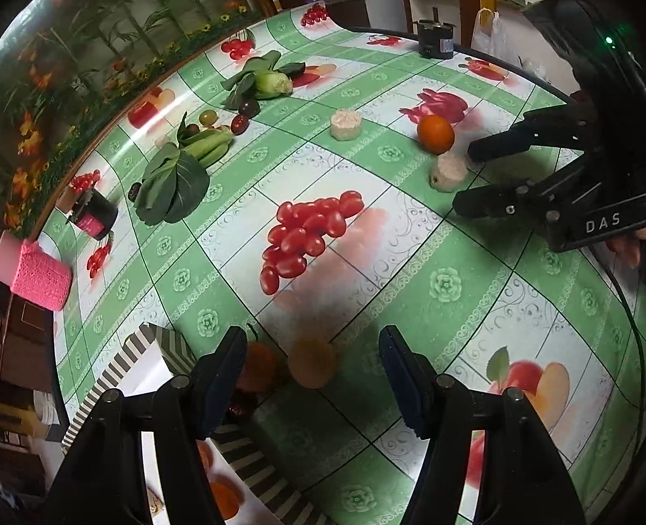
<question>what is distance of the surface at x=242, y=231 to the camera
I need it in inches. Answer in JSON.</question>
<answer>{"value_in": 7.6}</answer>
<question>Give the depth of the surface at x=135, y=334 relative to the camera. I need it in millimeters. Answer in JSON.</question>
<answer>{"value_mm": 132}</answer>
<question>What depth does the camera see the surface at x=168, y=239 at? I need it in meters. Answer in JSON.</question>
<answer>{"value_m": 0.213}</answer>
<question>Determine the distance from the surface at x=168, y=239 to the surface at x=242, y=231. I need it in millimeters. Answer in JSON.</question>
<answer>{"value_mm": 87}</answer>
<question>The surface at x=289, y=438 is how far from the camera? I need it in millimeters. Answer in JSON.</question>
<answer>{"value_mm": 123}</answer>
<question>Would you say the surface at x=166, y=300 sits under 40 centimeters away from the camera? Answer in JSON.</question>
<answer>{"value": true}</answer>
